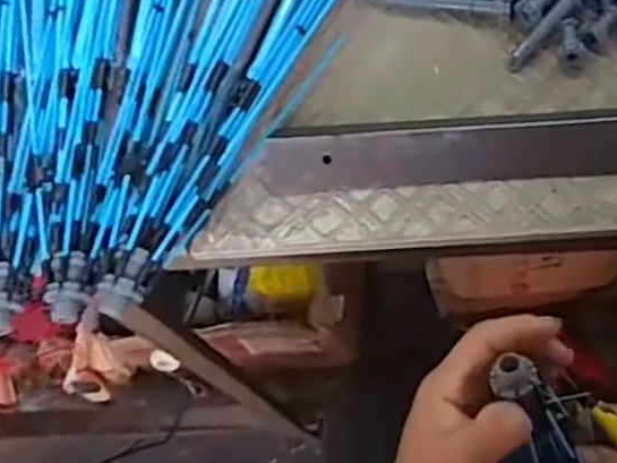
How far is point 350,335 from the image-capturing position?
3.955 feet

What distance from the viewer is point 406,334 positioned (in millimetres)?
1209

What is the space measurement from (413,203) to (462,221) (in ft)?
0.114

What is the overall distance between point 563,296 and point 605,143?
691 mm

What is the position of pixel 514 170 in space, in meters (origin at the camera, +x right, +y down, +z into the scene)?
(0.131, -0.039, 0.465)

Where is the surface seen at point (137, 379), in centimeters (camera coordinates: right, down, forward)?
(-23.6, 21.7, 124.5)

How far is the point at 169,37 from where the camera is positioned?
532 mm

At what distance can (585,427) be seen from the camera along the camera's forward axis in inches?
17.43

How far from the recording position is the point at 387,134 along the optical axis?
18.72 inches

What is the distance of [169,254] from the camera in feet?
1.554

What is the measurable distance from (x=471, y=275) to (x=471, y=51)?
2.172 ft

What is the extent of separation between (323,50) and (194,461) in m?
0.803

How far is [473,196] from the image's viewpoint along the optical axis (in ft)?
1.528

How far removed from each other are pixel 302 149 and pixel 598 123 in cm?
18.7

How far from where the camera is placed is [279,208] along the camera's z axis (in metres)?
0.497

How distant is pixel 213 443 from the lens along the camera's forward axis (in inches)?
47.67

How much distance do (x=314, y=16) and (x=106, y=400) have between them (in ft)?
2.674

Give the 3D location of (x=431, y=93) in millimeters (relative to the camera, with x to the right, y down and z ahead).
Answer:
(87, -96, 516)
